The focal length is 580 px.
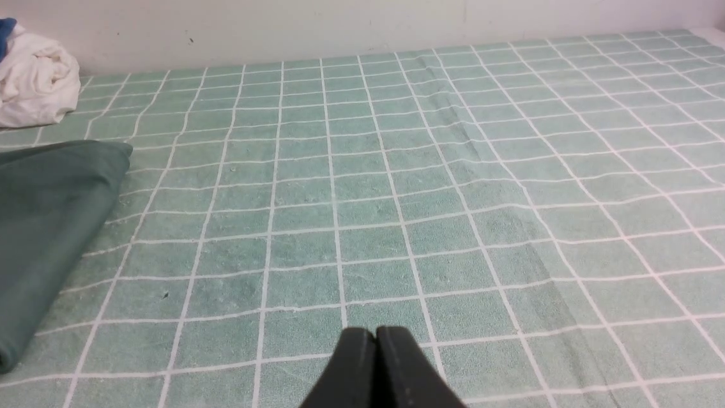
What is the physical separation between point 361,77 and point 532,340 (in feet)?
1.437

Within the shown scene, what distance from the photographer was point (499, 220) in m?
0.415

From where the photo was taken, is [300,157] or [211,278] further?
[300,157]

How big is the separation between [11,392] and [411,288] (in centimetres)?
22.7

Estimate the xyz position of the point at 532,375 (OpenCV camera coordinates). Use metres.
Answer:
(0.086, 0.087, 0.294)

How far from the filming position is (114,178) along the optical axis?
0.456 meters

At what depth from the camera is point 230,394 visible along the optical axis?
0.968 feet

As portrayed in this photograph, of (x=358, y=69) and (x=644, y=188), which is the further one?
(x=358, y=69)

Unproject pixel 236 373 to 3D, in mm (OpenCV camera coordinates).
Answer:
(-67, 91, 307)

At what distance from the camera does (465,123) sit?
0.555 meters

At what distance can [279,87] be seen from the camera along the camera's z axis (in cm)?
66.8

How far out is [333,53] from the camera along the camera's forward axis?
2.467 ft

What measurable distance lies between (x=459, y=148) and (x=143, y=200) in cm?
27.0

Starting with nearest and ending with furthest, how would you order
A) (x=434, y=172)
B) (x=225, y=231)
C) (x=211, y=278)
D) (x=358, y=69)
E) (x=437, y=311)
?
1. (x=437, y=311)
2. (x=211, y=278)
3. (x=225, y=231)
4. (x=434, y=172)
5. (x=358, y=69)

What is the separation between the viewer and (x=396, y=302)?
0.346 meters

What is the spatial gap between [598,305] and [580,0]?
0.522m

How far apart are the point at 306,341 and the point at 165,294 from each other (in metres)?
0.104

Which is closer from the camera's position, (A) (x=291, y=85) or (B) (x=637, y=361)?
(B) (x=637, y=361)

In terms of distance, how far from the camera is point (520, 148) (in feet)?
1.664

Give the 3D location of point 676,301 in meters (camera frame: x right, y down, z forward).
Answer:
(0.181, 0.056, 0.336)

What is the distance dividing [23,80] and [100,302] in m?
0.416

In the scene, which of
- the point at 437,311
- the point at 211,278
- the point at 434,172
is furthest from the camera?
the point at 434,172

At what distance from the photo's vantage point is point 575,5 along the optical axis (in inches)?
28.94
